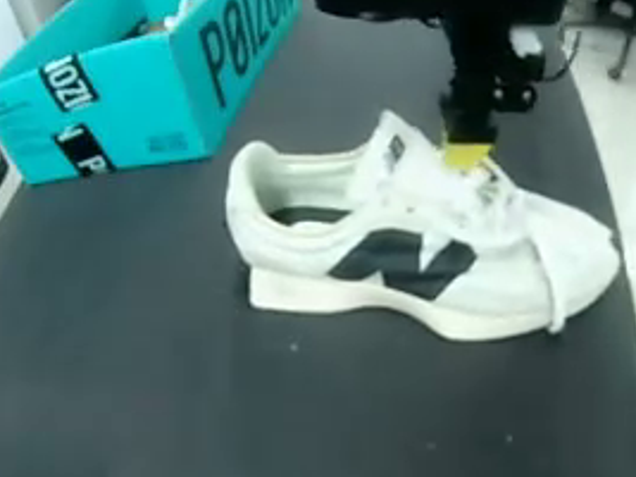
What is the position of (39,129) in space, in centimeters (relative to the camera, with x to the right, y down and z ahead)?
(-32.7, -14.4, 51.6)

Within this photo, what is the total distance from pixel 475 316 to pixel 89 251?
380 mm

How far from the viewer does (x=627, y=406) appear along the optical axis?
0.964ft

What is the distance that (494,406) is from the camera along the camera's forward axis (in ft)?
1.03

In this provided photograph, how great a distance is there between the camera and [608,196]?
42.8cm

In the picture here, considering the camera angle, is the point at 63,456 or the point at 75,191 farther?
the point at 75,191

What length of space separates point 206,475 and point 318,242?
0.18 meters

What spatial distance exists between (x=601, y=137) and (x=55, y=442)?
1866 millimetres

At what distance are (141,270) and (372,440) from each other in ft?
0.87

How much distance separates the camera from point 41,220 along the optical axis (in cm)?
54.0

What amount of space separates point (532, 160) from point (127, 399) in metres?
0.43

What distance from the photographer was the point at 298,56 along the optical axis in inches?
26.05

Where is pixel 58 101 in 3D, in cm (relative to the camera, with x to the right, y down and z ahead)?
(-28.4, -16.2, 48.2)

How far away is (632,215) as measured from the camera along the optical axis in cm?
137.6

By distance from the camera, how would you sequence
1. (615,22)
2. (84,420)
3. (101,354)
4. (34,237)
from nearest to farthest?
(84,420) < (101,354) < (34,237) < (615,22)

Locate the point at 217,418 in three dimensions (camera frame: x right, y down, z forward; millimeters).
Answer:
(-76, 124, 342)

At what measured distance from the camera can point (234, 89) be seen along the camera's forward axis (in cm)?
57.4

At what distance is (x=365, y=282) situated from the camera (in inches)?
13.73

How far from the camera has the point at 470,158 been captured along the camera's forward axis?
29.2cm

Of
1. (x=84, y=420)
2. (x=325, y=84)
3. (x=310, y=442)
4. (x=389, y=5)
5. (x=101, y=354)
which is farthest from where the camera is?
(x=325, y=84)

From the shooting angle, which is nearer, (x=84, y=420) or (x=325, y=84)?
(x=84, y=420)

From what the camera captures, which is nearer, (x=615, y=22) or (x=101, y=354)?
(x=101, y=354)

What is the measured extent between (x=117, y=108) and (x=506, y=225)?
398mm
